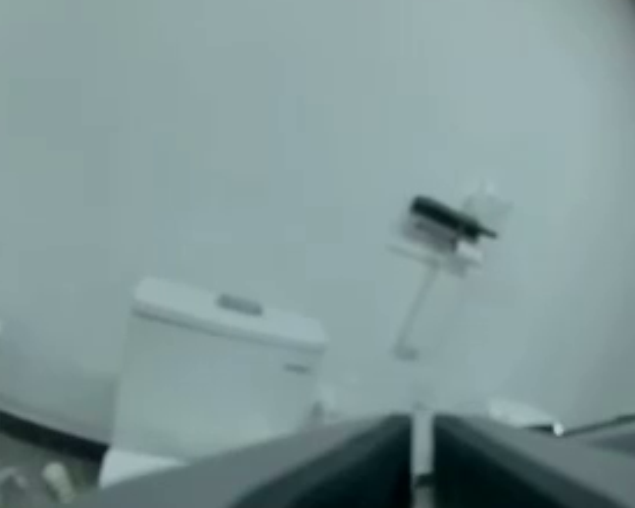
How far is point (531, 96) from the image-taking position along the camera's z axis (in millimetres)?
1032

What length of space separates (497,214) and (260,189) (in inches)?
26.49

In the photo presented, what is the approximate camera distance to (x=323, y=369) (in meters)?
1.09

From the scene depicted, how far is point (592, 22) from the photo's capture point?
1012mm

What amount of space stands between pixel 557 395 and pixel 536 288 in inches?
27.43

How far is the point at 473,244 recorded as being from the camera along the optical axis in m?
1.10

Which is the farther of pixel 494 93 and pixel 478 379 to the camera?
pixel 478 379

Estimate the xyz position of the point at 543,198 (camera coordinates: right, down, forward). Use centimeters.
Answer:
(85.5, -21.7, 113.8)

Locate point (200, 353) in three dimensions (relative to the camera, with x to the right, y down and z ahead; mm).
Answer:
(-212, 175, 629)

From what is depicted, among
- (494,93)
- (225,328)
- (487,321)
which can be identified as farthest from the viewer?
(487,321)

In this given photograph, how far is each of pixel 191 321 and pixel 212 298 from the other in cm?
8.2

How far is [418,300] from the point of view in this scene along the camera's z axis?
43.68 inches

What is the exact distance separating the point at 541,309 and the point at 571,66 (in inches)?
41.21

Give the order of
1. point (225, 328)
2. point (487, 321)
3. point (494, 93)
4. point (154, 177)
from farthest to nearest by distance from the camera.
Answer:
point (487, 321), point (494, 93), point (154, 177), point (225, 328)

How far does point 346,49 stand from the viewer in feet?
2.93

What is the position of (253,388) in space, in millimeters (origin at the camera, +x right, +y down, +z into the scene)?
(-129, 256, 670)

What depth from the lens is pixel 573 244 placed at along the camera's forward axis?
48.45 inches

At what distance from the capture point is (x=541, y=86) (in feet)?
3.39

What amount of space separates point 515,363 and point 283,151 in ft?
4.05

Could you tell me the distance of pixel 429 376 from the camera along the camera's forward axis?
1189mm

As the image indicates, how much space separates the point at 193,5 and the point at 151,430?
962 millimetres

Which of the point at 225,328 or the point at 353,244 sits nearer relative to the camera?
the point at 225,328

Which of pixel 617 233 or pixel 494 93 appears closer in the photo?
pixel 494 93
